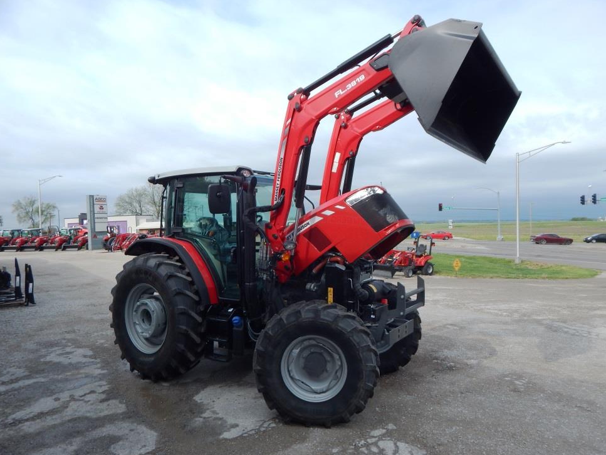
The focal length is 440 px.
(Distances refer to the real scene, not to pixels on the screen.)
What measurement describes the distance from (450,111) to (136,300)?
13.7ft

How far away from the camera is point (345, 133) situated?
4.97 m

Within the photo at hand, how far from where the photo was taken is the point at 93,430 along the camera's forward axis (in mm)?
4043

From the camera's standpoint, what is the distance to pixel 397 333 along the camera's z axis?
15.0ft

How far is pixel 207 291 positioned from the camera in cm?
490

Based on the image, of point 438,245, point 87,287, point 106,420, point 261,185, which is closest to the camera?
point 106,420

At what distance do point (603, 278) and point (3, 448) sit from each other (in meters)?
20.4

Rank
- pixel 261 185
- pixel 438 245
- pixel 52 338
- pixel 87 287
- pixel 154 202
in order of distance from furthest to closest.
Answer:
1. pixel 154 202
2. pixel 438 245
3. pixel 87 287
4. pixel 52 338
5. pixel 261 185

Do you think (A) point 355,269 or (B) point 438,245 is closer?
(A) point 355,269

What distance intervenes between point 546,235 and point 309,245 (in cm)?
5276

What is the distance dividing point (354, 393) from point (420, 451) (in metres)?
0.68

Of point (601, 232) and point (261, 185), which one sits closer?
point (261, 185)

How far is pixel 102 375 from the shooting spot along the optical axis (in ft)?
18.1

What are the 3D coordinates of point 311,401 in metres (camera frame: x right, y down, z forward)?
(0.07, 1.58, 4.02)

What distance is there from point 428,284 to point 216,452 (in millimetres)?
12185

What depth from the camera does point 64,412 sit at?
4434 mm

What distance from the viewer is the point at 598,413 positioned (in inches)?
171

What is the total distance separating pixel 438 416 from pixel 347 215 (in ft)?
6.99

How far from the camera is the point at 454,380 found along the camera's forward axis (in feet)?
17.2

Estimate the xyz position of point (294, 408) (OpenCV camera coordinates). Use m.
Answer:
(-0.07, 1.63, 4.00)

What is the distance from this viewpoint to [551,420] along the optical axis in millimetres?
4159

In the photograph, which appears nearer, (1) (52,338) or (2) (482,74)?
(2) (482,74)

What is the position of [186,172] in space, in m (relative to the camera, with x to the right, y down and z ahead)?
(-1.41, -0.67, 5.38)
